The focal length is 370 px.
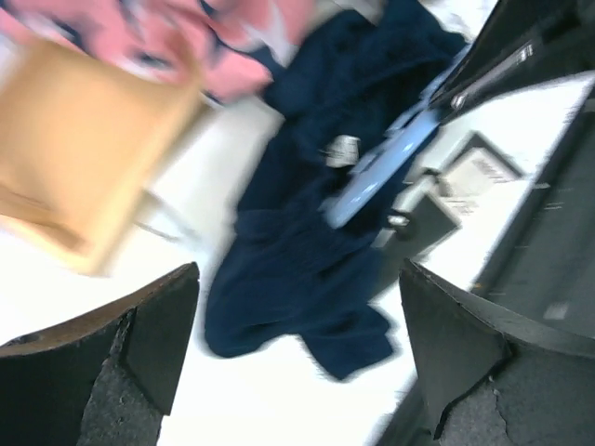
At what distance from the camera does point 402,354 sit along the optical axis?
0.395 metres

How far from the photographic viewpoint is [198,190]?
1.316 feet

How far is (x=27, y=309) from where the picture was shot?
44.1 centimetres

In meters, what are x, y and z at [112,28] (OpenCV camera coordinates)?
(-0.244, -0.251, 0.461)

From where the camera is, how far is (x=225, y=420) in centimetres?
40.1

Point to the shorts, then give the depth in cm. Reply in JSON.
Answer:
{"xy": [297, 269], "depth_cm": 20.4}

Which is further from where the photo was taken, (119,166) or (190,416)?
(119,166)

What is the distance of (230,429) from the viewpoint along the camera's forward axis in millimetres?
399

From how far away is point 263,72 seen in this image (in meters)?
0.362

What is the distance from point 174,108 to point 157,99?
0.088 feet

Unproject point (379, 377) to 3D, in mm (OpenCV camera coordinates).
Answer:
(83, 166, 393)

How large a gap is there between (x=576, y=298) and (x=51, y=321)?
59.9cm

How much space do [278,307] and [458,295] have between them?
0.140 metres

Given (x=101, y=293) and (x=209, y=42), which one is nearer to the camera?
(x=209, y=42)

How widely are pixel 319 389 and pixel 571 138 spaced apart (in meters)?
0.406

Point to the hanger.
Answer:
(381, 167)

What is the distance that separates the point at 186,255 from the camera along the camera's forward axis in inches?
17.11

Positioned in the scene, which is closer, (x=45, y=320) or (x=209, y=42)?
(x=209, y=42)

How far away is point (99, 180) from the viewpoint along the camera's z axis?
455mm
